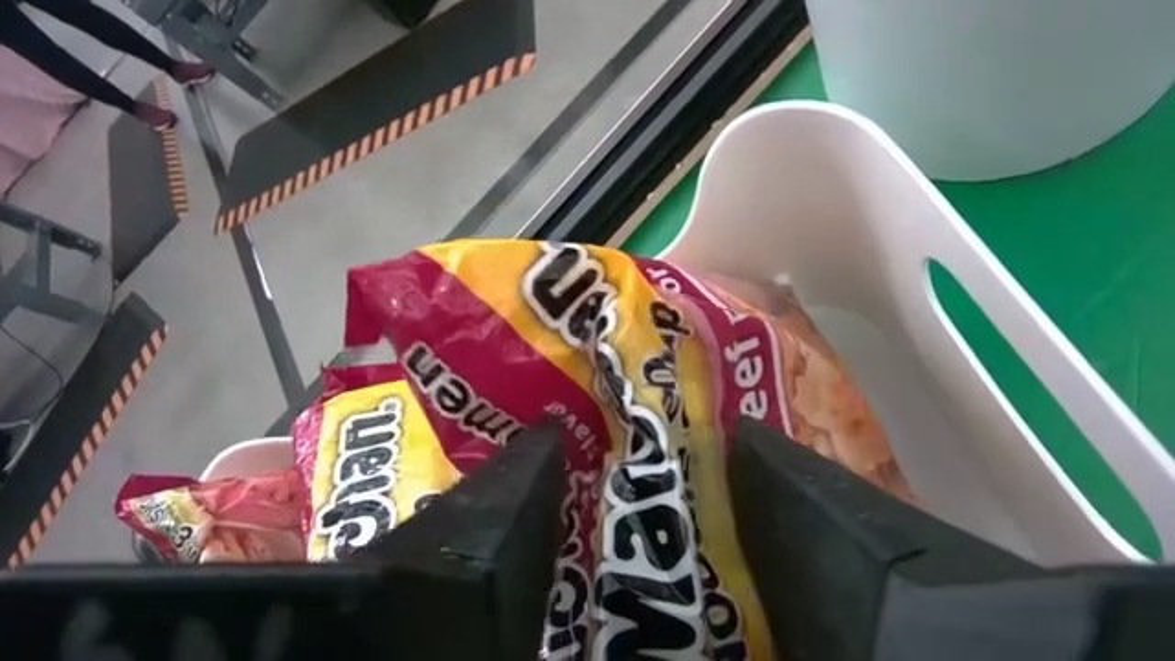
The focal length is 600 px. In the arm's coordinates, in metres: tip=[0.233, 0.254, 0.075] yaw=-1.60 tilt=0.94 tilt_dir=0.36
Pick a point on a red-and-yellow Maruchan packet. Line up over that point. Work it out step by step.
Red-and-yellow Maruchan packet: pixel (608, 368)
Spot straight below the gripper: (647, 440)
Gap right in the picture: about 0.003 m
Gap up in the picture: about 0.006 m
Picture right, in the arm's axes = (cos(yaw), sin(yaw)) = (cos(-1.60), sin(-1.60)) = (-0.029, -1.000)
Picture up, in the arm's axes = (-sin(yaw), cos(yaw)) = (1.000, -0.029)
Move = gap right * picture right + gap up * picture up = 0.003 * (-0.029, -1.000) + 0.006 * (1.000, -0.029) = (0.006, -0.003) m
New position = tip + move = (0.233, 0.254) + (0.006, -0.003) = (0.239, 0.251) m
Distance to move = sqrt(0.006^2 + (-0.003)^2) = 0.007 m
Lined up already (within 0.02 m)? 0.007 < 0.02, so yes
